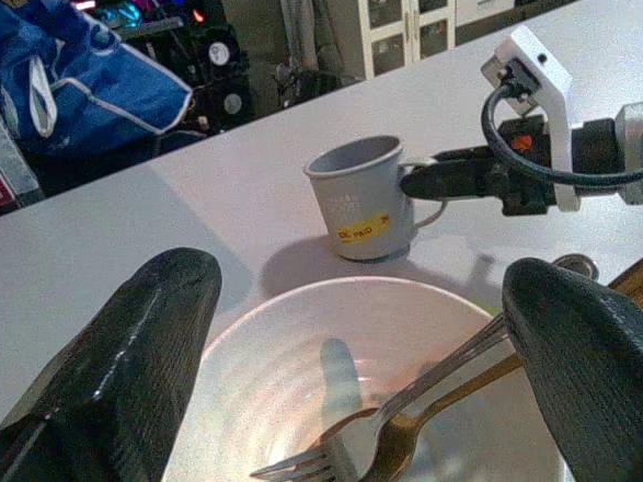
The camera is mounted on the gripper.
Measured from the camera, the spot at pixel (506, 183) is 27.2 centimeters away.
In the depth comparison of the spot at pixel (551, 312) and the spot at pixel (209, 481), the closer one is the spot at pixel (551, 312).
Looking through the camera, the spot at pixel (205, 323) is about 9.4 centimeters away.
